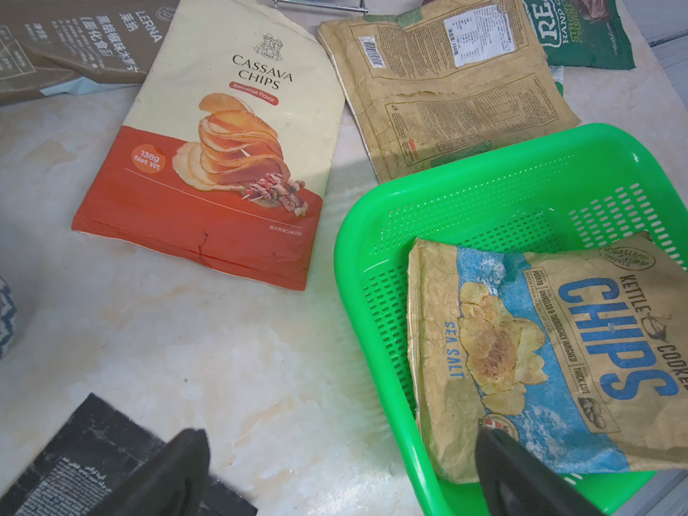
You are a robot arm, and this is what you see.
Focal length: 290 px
(1) Between the spot at pixel (x=173, y=300) and the spot at pixel (x=483, y=200), which is at greater depth?
Solution: spot at pixel (x=483, y=200)
(2) Range to the spot at pixel (x=455, y=487) in cm? No need to be exact. Number only.
Solution: 23
(3) Please determine how far apart the spot at pixel (x=618, y=497) and the spot at pixel (x=561, y=425) are. [cm] No need to be exact. Number only.
Solution: 5
(4) Figure out whether the spot at pixel (x=489, y=480) or the spot at pixel (x=618, y=497) is nearer the camera.
Solution: spot at pixel (x=489, y=480)
(5) From this vantage point, how far off is the spot at pixel (x=448, y=427) in cm? No need to be exact. Number only.
Solution: 25
